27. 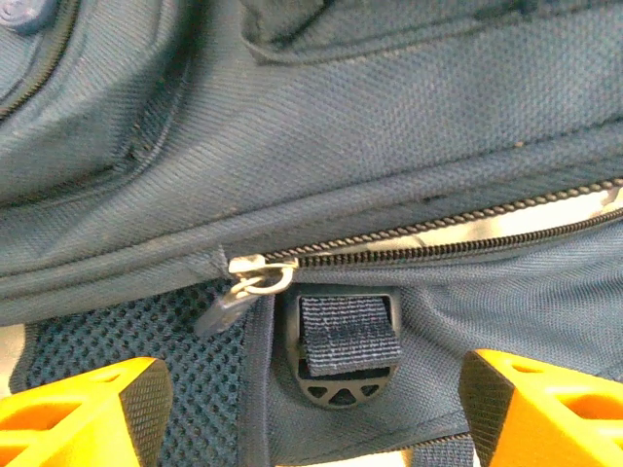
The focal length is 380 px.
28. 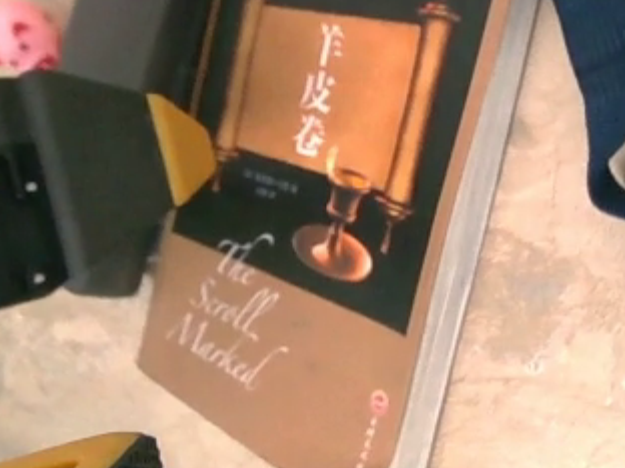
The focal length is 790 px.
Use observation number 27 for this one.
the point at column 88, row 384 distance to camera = 7.6 centimetres
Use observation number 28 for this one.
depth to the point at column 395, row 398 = 26.2 centimetres
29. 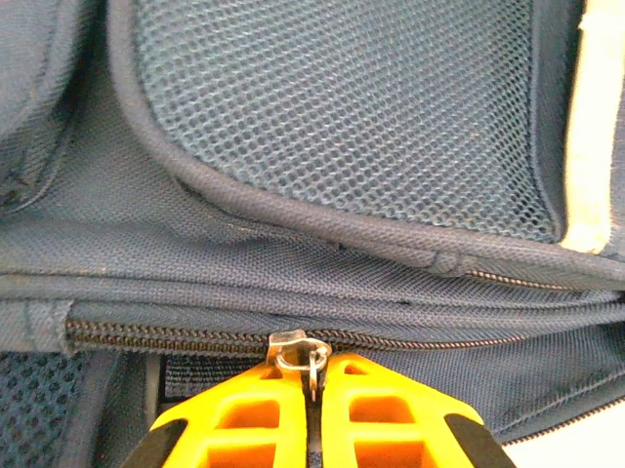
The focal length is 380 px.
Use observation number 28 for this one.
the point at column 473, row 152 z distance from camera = 25.0 centimetres
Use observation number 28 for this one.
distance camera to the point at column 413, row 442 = 27.0 centimetres
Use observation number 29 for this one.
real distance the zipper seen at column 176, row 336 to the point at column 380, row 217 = 4.9 centimetres
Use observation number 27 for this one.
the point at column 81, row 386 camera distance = 7.5 centimetres
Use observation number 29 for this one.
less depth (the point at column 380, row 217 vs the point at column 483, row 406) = The point at column 380, row 217
